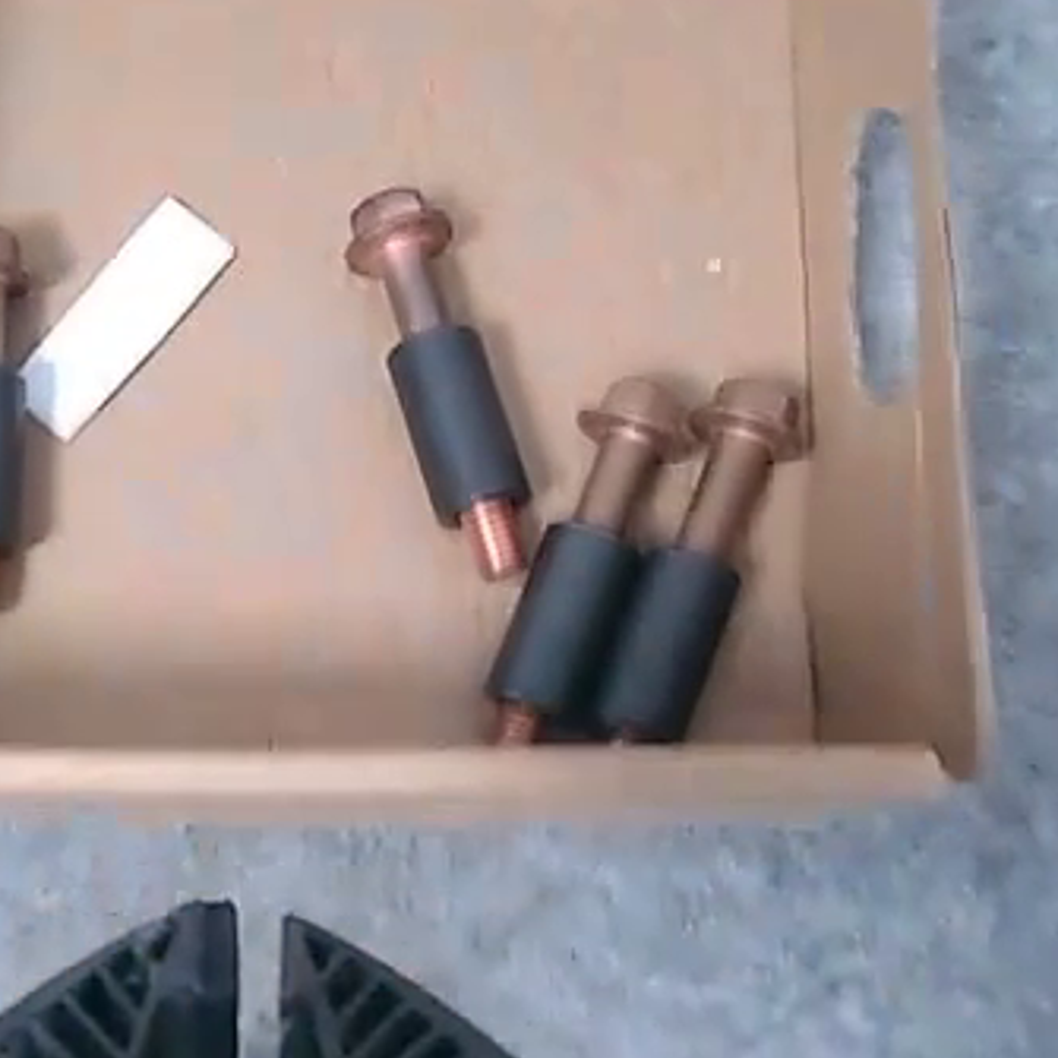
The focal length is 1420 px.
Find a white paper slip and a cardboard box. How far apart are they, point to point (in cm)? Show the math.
White paper slip: pixel (124, 320), depth ≈ 28.2 cm
Cardboard box: pixel (257, 778), depth ≈ 19.7 cm
Gap in the image plane ≈ 9.2 cm
Depth gap = 28.2 - 19.7 = 8.5 cm
Distance = √(gap in the image plane² + depth gap²) = √(9.2² + 8.5²) = 12.5 cm
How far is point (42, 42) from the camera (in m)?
0.296
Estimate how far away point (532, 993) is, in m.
0.256
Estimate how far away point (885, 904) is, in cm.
25.3
